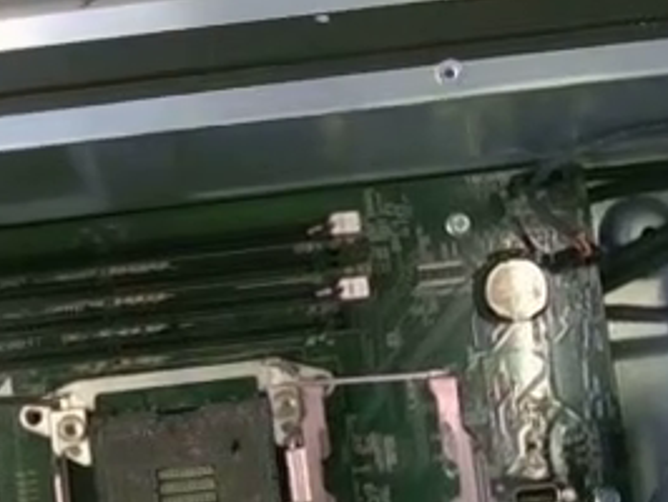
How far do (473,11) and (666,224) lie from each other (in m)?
0.196

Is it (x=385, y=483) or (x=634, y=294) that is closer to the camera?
(x=385, y=483)

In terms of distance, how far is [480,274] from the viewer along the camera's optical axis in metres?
0.339

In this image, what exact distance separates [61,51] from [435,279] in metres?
0.185

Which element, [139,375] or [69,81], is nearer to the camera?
[69,81]

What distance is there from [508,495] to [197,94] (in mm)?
203

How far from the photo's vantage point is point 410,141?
28.4 cm

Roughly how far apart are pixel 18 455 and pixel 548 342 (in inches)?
6.96

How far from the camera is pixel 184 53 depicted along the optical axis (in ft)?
0.597

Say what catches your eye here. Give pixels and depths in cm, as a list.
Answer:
- cpu cover [468,475]: 33.3 cm

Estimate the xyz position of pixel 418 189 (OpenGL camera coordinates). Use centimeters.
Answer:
(2.6, 2.0, -34.0)

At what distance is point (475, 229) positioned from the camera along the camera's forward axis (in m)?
0.342

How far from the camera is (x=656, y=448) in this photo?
358 mm

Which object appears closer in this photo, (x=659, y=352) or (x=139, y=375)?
(x=139, y=375)

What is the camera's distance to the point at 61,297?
31.7 cm

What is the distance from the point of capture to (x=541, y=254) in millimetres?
344

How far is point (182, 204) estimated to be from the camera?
1.060ft

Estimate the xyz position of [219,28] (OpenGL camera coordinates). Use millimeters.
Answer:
(-21, 41, -183)
